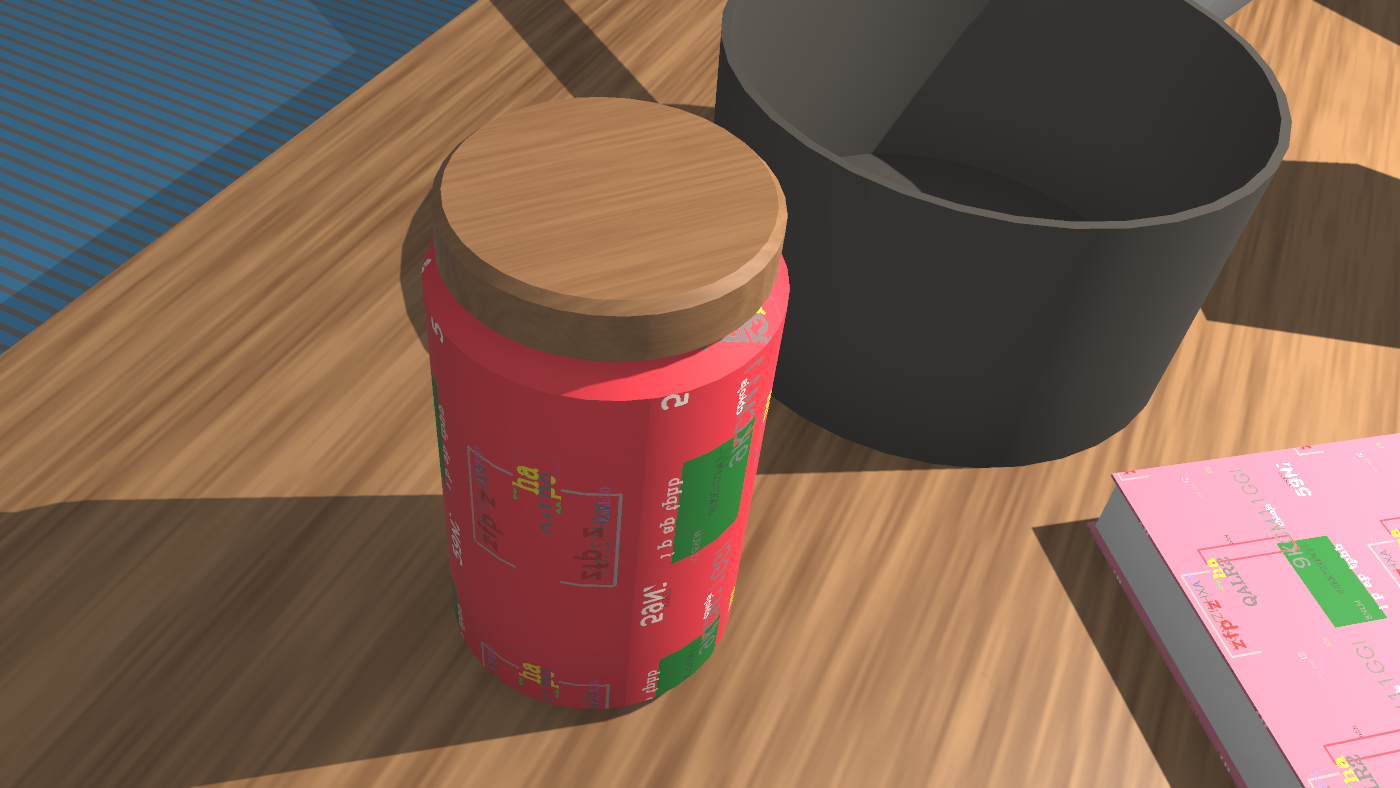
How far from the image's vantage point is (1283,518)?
1.111 feet

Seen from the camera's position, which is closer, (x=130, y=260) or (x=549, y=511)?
(x=549, y=511)

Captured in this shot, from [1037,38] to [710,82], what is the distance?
0.141m

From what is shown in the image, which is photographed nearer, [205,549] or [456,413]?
[456,413]

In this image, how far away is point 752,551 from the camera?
1.127 ft

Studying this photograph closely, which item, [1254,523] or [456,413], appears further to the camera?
[1254,523]

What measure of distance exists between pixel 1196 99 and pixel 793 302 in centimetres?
16.2

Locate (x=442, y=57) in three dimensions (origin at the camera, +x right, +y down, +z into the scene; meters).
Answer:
(-0.109, -0.142, 0.511)

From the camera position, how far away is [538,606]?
0.884 feet

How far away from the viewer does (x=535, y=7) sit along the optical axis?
0.548 m

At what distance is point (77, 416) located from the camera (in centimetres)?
35.6

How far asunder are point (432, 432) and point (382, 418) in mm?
16

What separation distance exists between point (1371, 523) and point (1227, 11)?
12.94 inches

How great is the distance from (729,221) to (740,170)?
0.055 ft

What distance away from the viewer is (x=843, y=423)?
37.3 centimetres

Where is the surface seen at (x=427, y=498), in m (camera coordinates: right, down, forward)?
(-0.078, 0.030, 0.346)

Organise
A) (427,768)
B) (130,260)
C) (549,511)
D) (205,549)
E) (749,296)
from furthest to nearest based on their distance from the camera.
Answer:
(130,260) > (205,549) > (427,768) > (549,511) > (749,296)

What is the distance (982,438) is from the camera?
1.193 ft

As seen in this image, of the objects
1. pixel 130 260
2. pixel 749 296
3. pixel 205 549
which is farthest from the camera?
pixel 130 260

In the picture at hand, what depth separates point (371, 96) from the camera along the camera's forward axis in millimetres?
486

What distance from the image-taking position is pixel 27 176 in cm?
158.0

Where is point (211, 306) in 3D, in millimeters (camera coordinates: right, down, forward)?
(-159, -28, 394)

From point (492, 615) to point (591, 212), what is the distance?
0.349 feet
